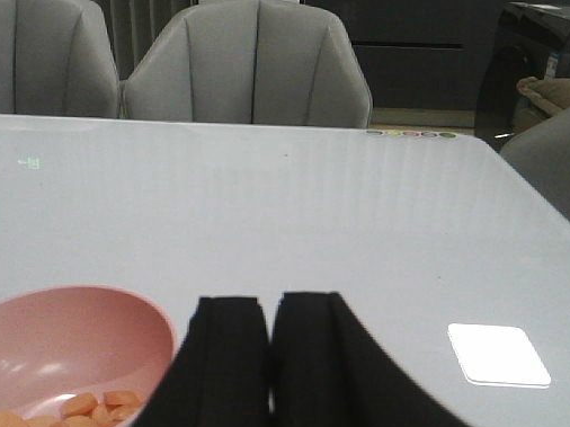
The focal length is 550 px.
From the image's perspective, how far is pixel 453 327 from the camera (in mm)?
444

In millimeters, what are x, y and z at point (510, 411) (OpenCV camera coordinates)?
(142, 125, 369)

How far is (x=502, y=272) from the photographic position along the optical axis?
0.523 meters

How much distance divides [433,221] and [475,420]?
27.7cm

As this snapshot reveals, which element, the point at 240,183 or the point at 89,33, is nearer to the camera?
the point at 240,183

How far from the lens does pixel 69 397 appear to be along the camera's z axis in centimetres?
34.7

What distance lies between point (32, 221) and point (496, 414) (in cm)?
45.1

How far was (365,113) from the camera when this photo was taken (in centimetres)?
102.7

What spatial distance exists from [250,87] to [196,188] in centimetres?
55.4

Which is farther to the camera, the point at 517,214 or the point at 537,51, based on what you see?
the point at 537,51

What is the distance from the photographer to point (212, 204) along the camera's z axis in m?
0.615

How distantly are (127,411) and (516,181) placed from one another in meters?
0.569

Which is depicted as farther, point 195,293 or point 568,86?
point 568,86

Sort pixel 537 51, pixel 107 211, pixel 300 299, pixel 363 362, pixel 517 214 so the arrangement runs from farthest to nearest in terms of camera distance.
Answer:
pixel 537 51 → pixel 517 214 → pixel 107 211 → pixel 300 299 → pixel 363 362

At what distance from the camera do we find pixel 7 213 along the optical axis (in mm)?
570

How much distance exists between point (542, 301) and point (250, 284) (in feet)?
0.802

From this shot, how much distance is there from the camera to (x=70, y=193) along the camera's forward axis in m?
0.620

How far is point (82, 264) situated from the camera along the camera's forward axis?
491 mm

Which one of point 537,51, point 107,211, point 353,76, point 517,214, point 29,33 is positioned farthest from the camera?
point 537,51

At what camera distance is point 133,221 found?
567 millimetres

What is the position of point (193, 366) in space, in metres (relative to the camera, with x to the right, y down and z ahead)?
(-0.015, 0.024, 0.089)

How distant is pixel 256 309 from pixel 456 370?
32.8 cm

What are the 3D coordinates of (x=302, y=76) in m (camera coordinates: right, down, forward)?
(0.035, -0.277, 1.107)
